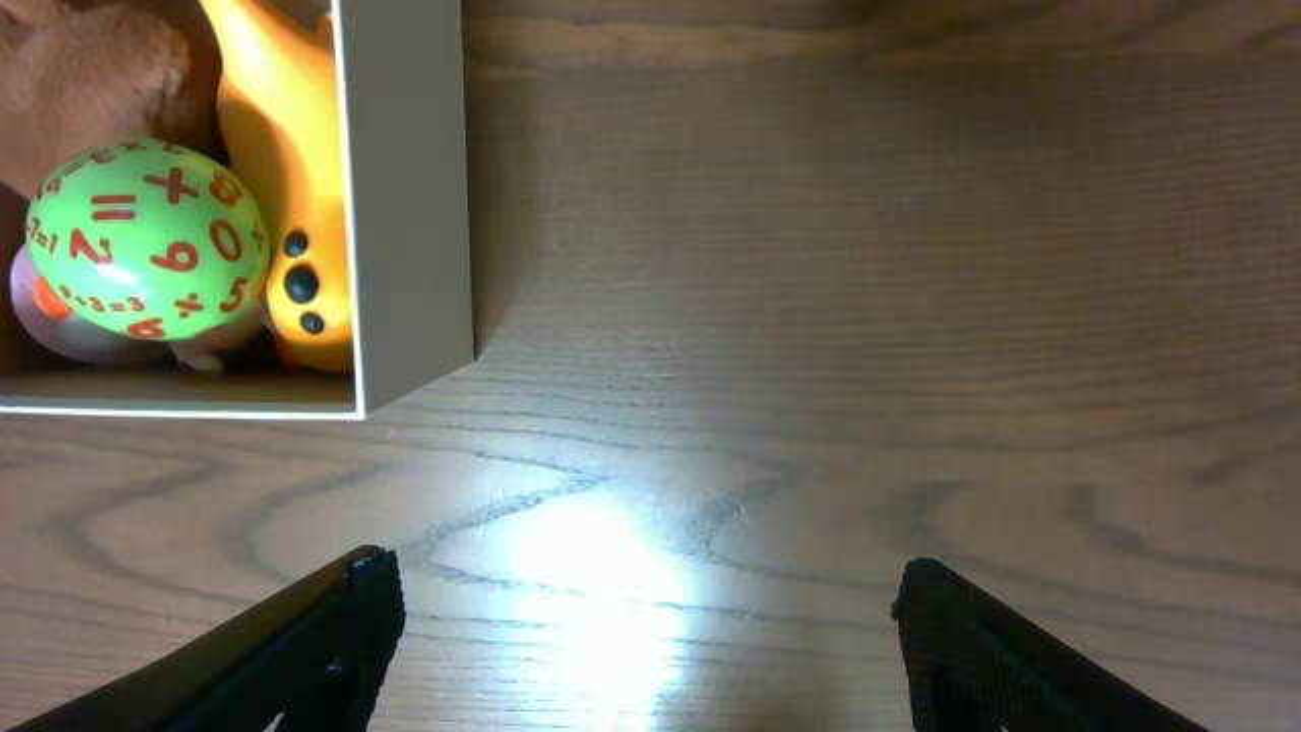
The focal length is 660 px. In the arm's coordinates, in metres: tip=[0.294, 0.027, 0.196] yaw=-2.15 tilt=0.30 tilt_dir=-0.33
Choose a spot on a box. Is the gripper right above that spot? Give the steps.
Box: at (395, 33)
Spot straight below the gripper: (683, 379)
Offset right in the image ≈ -0.097 m
Offset up in the image ≈ 0.128 m
Image right, in the arm's axes = (cos(yaw), sin(yaw)) = (cos(-2.15), sin(-2.15)) = (-0.547, -0.837)
Image up, in the arm's axes = (-sin(yaw), cos(yaw)) = (0.837, -0.547)
Move = offset right · image right + offset up · image up = -0.097 · (-0.547, -0.837) + 0.128 · (0.837, -0.547) = (0.160, 0.011) m
New position = tip + move = (0.294, 0.027) + (0.160, 0.011) = (0.454, 0.038) m
Distance to move = √(0.160² + 0.011²) = 0.160 m
Lined up (within 0.02 m)? 0.160 ≥ 0.02, so no
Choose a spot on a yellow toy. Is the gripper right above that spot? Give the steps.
Yellow toy: at (277, 102)
Spot straight below the gripper: (683, 379)
Offset right in the image ≈ -0.144 m
Offset up in the image ≈ 0.108 m
Image right, in the arm's axes = (cos(yaw), sin(yaw)) = (cos(-2.15), sin(-2.15)) = (-0.547, -0.837)
Image up, in the arm's axes = (-sin(yaw), cos(yaw)) = (0.837, -0.547)
Move = offset right · image right + offset up · image up = -0.144 · (-0.547, -0.837) + 0.108 · (0.837, -0.547) = (0.169, 0.061) m
New position = tip + move = (0.294, 0.027) + (0.169, 0.061) = (0.463, 0.088) m
Distance to move = √(0.169² + 0.061²) = 0.180 m
Lined up (within 0.02 m)? 0.180 ≥ 0.02, so no
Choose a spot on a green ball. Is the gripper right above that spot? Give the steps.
Green ball: at (147, 232)
Spot straight below the gripper: (683, 379)
Offset right in the image ≈ -0.158 m
Offset up in the image ≈ 0.059 m
Image right, in the arm's axes = (cos(yaw), sin(yaw)) = (cos(-2.15), sin(-2.15)) = (-0.547, -0.837)
Image up, in the arm's axes = (-sin(yaw), cos(yaw)) = (0.837, -0.547)
Move = offset right · image right + offset up · image up = -0.158 · (-0.547, -0.837) + 0.059 · (0.837, -0.547) = (0.136, 0.100) m
New position = tip + move = (0.294, 0.027) + (0.136, 0.100) = (0.430, 0.127) m
Distance to move = √(0.136² + 0.100²) = 0.169 m
Lined up (within 0.02 m)? 0.169 ≥ 0.02, so no
